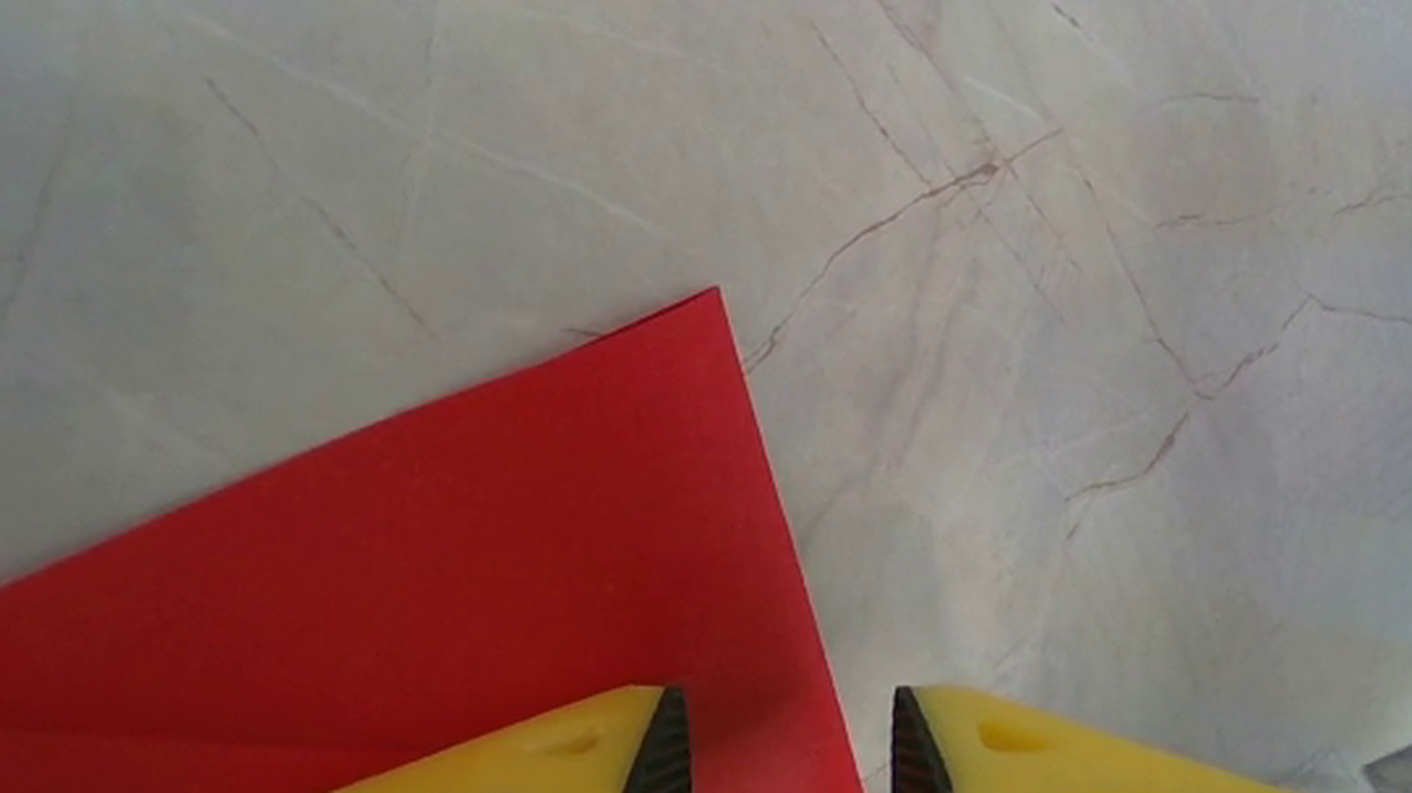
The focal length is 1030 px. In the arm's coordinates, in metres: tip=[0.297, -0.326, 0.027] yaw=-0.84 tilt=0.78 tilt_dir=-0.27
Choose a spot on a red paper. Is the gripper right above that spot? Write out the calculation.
Red paper: pixel (552, 536)
Where the gripper would land: (728, 708)
Gap right in the picture: about -0.019 m
Gap up in the picture: about 0.021 m
Picture right, in the arm's axes = (cos(yaw), sin(yaw)) = (cos(-0.84), sin(-0.84)) = (0.667, -0.745)
Picture up, in the arm's axes = (-sin(yaw), cos(yaw)) = (0.745, 0.667)
Move = gap right * picture right + gap up * picture up = -0.019 * (0.667, -0.745) + 0.021 * (0.745, 0.667) = (0.003, 0.028) m
New position = tip + move = (0.297, -0.326) + (0.003, 0.028) = (0.300, -0.298) m
Distance to move = sqrt(0.003^2 + 0.028^2) = 0.028 m
Lined up (within 0.02 m)? 0.028 >= 0.02, so no
